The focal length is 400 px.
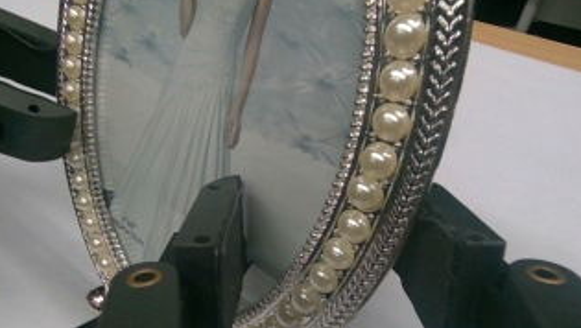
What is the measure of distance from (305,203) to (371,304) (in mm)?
94

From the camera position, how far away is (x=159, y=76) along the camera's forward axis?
115 mm

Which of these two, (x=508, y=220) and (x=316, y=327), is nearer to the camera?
(x=316, y=327)

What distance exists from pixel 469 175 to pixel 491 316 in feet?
0.54

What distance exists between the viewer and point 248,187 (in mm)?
95

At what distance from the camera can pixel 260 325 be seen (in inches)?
3.55

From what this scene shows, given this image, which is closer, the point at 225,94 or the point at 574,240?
the point at 225,94

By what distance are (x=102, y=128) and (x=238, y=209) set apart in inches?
3.12

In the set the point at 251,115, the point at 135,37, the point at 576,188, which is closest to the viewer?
the point at 251,115

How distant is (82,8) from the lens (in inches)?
4.64

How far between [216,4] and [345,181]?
68 millimetres

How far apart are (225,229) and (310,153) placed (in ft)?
0.08

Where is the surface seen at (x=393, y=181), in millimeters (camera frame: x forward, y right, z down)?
(70, 18, 3)

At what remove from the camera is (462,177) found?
0.22 meters

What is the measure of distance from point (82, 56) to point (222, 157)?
2.70 inches

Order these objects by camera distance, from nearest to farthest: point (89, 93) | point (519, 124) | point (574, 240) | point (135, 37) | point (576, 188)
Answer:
point (135, 37)
point (89, 93)
point (574, 240)
point (576, 188)
point (519, 124)

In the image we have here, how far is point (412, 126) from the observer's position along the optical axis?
68 millimetres

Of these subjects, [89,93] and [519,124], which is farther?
[519,124]

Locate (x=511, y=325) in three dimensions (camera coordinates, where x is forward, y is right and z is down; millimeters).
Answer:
(65, 36, 27)

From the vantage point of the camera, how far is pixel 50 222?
0.18 meters

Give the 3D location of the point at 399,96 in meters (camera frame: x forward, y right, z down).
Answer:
(0.069, 0.018, -0.011)

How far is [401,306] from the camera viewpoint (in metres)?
0.16

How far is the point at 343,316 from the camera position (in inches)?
3.09
